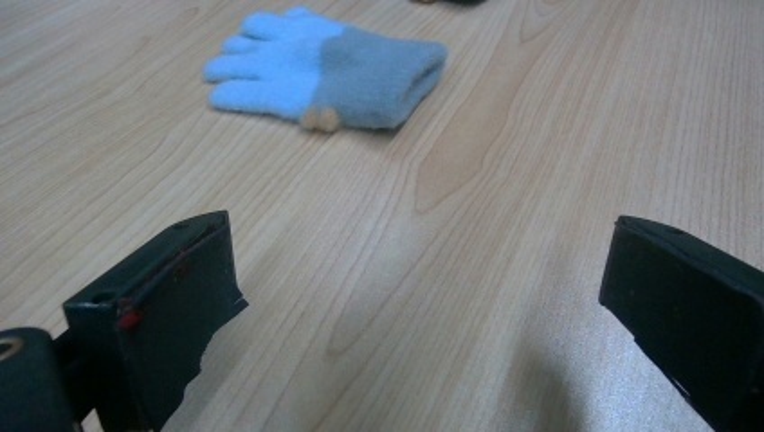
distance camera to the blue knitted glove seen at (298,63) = 19 cm
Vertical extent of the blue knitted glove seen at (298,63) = 2 cm
